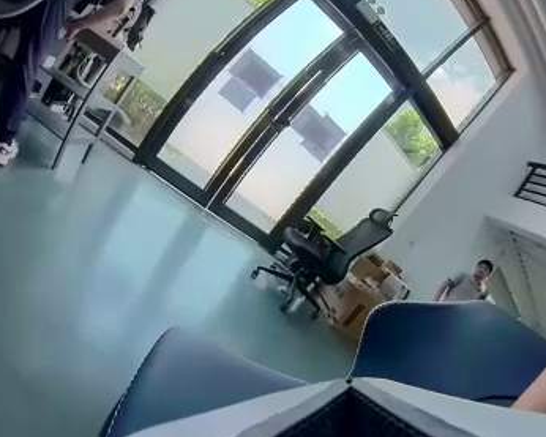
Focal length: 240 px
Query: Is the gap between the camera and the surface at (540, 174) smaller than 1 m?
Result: No.
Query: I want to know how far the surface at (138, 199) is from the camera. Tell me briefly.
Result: The surface at (138, 199) lies at roughly 181.1 cm from the camera.
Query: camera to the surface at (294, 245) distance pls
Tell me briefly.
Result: The z-distance from the camera to the surface at (294, 245) is 181.4 cm.
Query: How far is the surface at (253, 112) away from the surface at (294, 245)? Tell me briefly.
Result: The surface at (253, 112) and the surface at (294, 245) are 146.0 cm apart.
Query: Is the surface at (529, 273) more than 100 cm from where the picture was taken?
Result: Yes.
